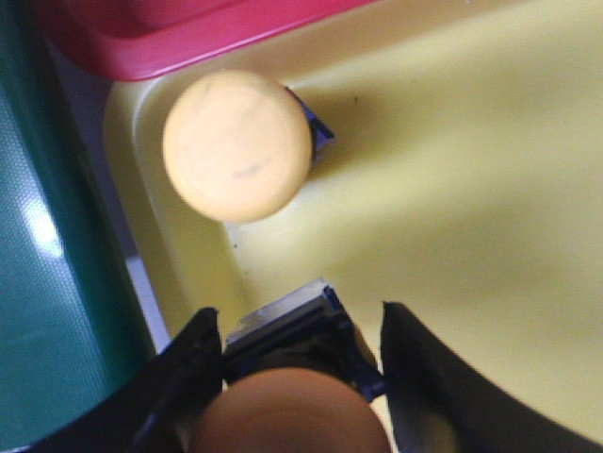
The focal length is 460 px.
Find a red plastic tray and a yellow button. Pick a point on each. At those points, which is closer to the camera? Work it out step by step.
Red plastic tray: pixel (122, 40), depth ≈ 16.0 cm
Yellow button: pixel (237, 141), depth ≈ 11.4 cm
Depths: 11.4 < 16.0
Closer to the camera: yellow button
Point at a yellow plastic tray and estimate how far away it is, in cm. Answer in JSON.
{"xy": [453, 202], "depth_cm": 18.7}
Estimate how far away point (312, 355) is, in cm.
9.4
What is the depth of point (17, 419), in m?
0.14
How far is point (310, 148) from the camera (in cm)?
11.6
